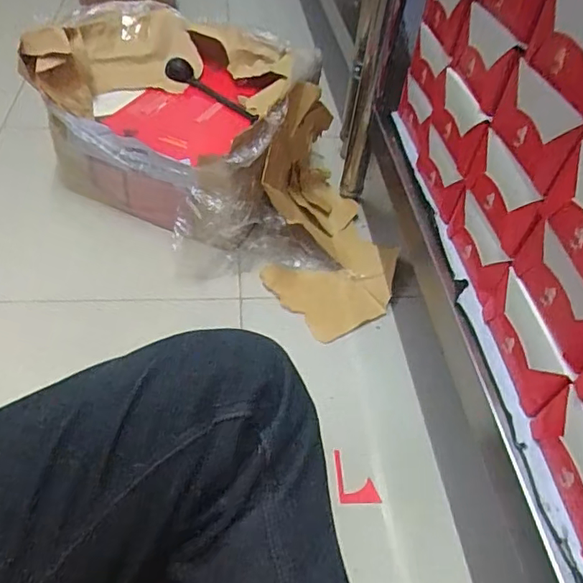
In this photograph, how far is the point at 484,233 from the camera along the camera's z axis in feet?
1.58

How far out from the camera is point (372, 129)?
750 millimetres

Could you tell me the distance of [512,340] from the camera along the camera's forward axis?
0.44 metres

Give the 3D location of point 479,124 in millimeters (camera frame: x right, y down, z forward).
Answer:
(172, -153, 482)

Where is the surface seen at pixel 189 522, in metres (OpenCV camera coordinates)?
(-0.074, 0.168, 0.384)

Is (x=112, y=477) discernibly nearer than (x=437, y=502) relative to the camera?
Yes

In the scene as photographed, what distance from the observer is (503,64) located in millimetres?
443

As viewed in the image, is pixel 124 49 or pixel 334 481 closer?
pixel 334 481

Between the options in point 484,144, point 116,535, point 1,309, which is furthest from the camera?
point 1,309

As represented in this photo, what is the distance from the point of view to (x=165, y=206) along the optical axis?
717 mm

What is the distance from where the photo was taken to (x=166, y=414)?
1.326 feet

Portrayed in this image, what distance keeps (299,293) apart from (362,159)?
246mm

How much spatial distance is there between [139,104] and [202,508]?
0.61 m

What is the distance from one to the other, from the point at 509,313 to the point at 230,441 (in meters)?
0.25

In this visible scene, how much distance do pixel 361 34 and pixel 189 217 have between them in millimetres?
376

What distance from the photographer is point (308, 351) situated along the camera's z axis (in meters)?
0.65

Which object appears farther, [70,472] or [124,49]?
[124,49]

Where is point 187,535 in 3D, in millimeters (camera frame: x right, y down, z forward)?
(-75, 176, 381)

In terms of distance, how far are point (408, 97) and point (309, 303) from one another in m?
0.29

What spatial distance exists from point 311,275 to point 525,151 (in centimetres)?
35.9

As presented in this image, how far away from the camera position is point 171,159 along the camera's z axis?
67.8 centimetres

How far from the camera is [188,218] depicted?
27.32 inches

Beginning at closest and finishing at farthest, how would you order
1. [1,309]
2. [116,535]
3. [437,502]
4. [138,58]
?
1. [116,535]
2. [437,502]
3. [1,309]
4. [138,58]
